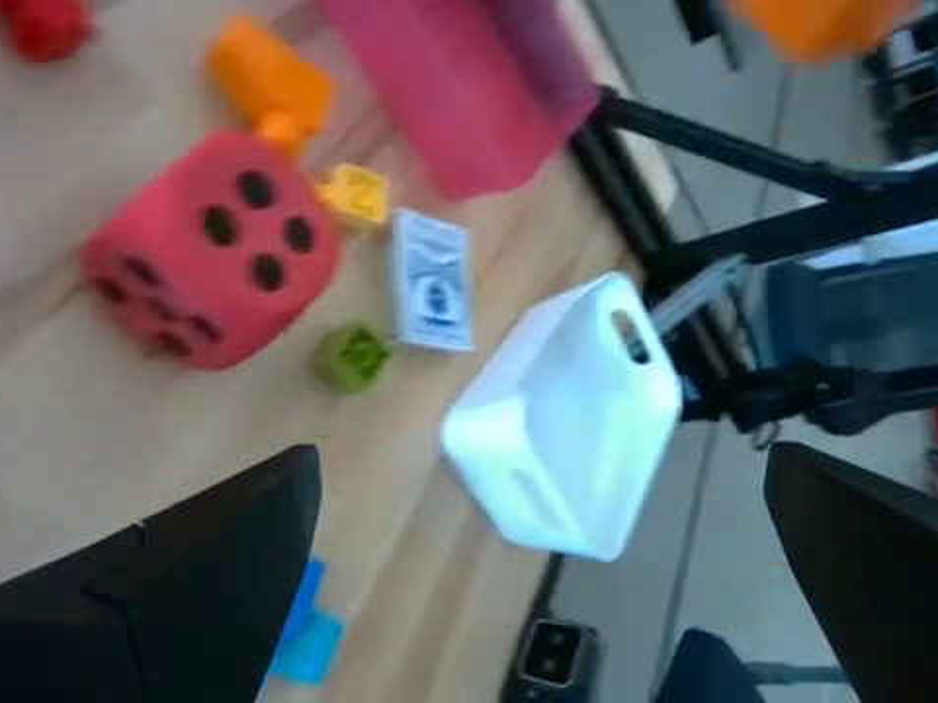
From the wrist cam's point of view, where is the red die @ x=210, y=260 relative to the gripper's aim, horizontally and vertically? 122 millimeters to the left and 6 millimeters up
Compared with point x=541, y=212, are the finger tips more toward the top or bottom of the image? bottom
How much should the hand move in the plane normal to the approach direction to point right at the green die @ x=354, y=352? 91 millimeters to the left and 68 millimeters down
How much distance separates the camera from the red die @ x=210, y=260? 250 millimeters
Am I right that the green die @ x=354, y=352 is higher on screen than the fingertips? yes
